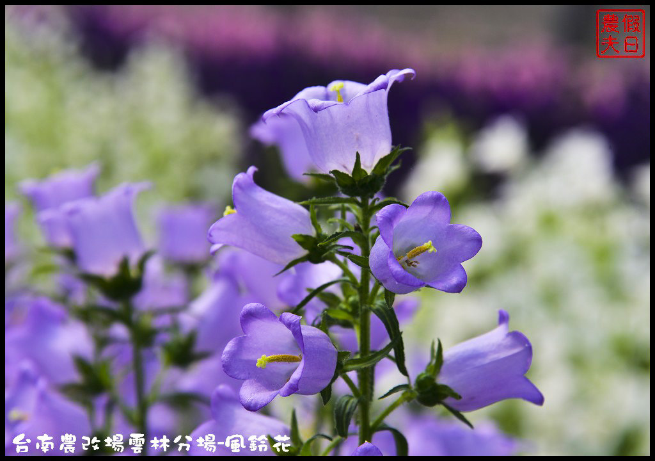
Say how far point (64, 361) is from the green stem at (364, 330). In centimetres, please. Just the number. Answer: 24.0
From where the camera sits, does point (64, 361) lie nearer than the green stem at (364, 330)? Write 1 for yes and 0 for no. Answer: 0
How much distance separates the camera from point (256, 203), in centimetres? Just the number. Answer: 45.2
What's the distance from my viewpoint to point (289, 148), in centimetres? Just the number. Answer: 60.2
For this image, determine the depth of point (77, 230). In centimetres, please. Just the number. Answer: 57.9
